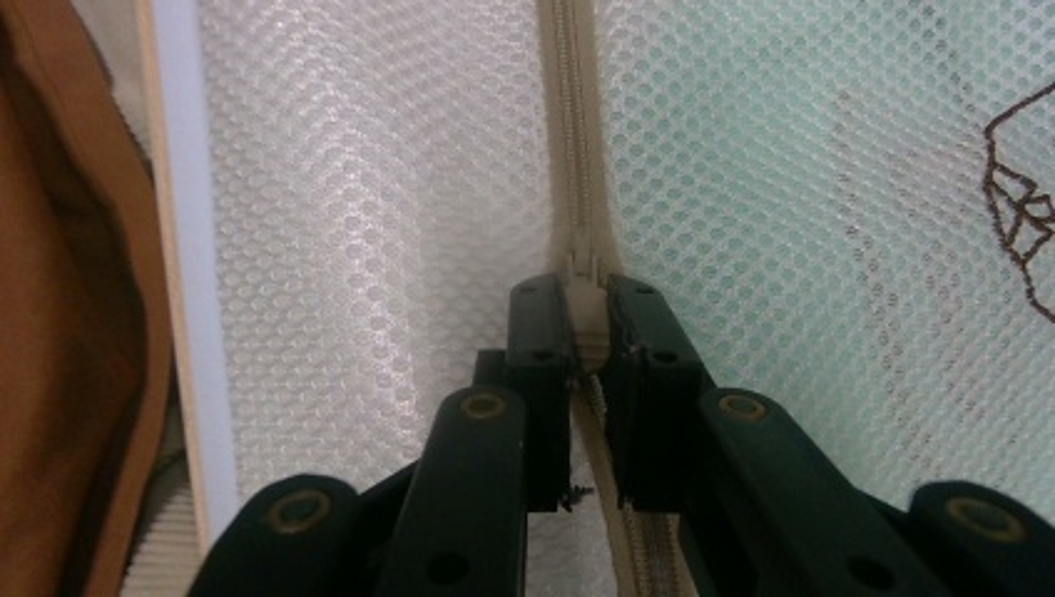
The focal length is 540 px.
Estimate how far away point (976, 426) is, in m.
0.132
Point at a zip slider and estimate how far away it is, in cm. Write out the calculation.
Position in the image: (583, 289)
Endpoints: (582, 252), (592, 371)
Apparent span = √((592 - 582)² + (371 - 252)²) = 119 px
Actual span ≈ 2.2 cm
Depth = focal length × actual span / apparent span = 540 × 2.2 / 119 = 10.0 cm
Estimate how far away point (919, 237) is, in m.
0.130
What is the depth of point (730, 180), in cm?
12.7
